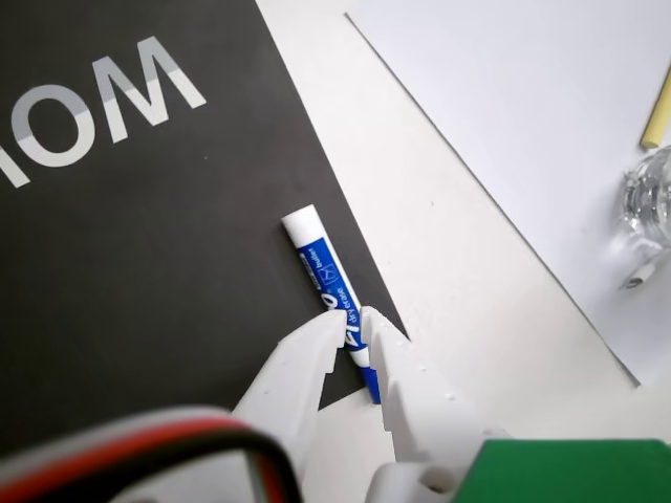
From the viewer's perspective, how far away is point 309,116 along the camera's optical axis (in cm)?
19.1

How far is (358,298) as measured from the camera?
0.665 feet

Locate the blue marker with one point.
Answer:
[330,278]

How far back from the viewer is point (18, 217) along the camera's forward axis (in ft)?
0.570

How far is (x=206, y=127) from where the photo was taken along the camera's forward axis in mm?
184

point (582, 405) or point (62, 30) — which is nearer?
point (62, 30)

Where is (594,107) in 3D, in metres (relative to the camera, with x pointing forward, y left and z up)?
(0.213, -0.153, 0.088)

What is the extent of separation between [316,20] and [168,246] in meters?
0.138

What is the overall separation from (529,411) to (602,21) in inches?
9.28

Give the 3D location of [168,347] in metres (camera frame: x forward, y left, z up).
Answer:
(0.189, 0.085, -0.047)

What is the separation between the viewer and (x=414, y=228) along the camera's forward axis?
205 millimetres

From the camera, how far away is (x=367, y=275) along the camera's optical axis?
202 mm

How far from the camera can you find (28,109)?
171 millimetres

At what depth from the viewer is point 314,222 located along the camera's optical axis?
18.1 cm

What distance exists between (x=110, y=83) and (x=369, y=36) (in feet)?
0.432

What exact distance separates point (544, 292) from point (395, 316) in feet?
0.305
